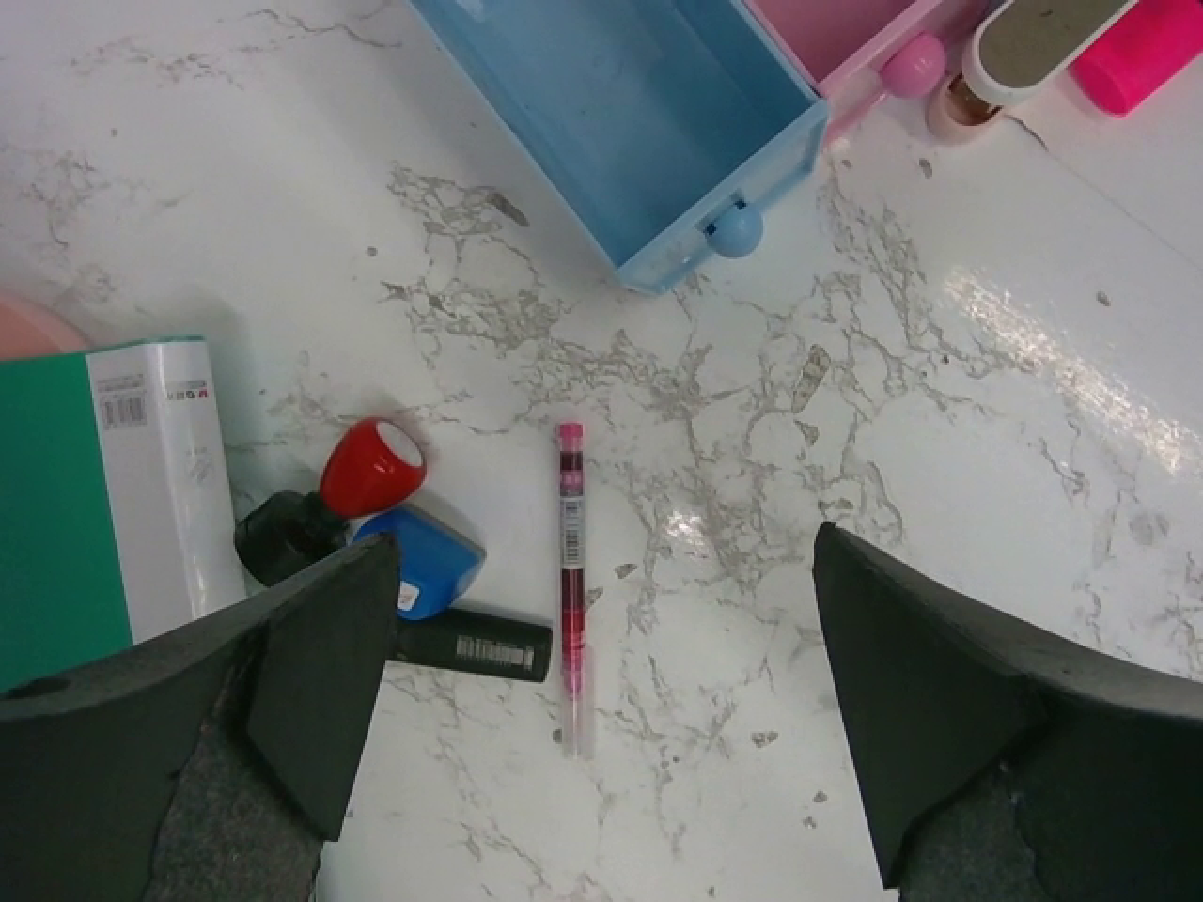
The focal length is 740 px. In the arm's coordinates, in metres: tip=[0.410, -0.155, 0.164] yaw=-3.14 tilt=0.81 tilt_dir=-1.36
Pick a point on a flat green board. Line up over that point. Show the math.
Flat green board: pixel (57, 508)
Going straight down, the gripper lands at: (687, 467)
Error right in the picture ≈ -0.256 m
Error up in the picture ≈ -0.017 m
Picture right, in the arm's axes = (cos(yaw), sin(yaw)) = (cos(-3.14), sin(-3.14)) = (-1.000, -0.002)
Picture up, in the arm's axes = (-sin(yaw), cos(yaw)) = (0.002, -1.000)
Move = error right × picture right + error up × picture up = -0.256 × (-1.000, -0.002) + (-0.017) × (0.002, -1.000) = (0.256, 0.018) m
New position = tip + move = (0.410, -0.155) + (0.256, 0.018) = (0.666, -0.137) m
Length of the move = √(0.256² + 0.018²) = 0.257 m
Lined up before the move (within 0.02 m)? 0.257 ≥ 0.02, so no
